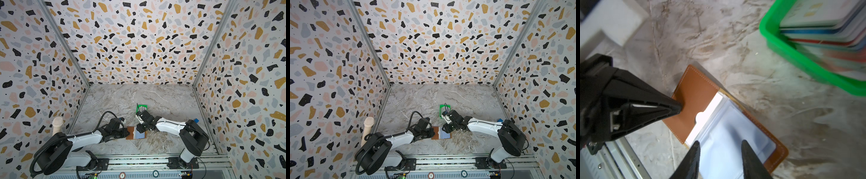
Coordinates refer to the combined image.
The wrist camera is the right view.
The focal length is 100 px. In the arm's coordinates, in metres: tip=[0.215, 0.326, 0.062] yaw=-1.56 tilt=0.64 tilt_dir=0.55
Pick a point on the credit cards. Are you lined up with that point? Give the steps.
Credit cards: at (821, 23)
Going straight down, the gripper lands at: (729, 133)
Gap right in the picture ≈ 0.085 m
Gap up in the picture ≈ 0.098 m
Picture right, in the arm's axes = (cos(yaw), sin(yaw)) = (cos(-1.56), sin(-1.56)) = (0.011, -1.000)
Picture up, in the arm's axes = (-sin(yaw), cos(yaw)) = (1.000, 0.011)
Move = gap right × picture right + gap up × picture up = 0.085 × (0.011, -1.000) + 0.098 × (1.000, 0.011) = (0.099, -0.084) m
Target = tip + move = (0.215, 0.326) + (0.099, -0.084) = (0.314, 0.242) m
Distance to move = √(0.099² + (-0.084)²) = 0.130 m
Lined up (within 0.02 m)? 0.130 ≥ 0.02, so no
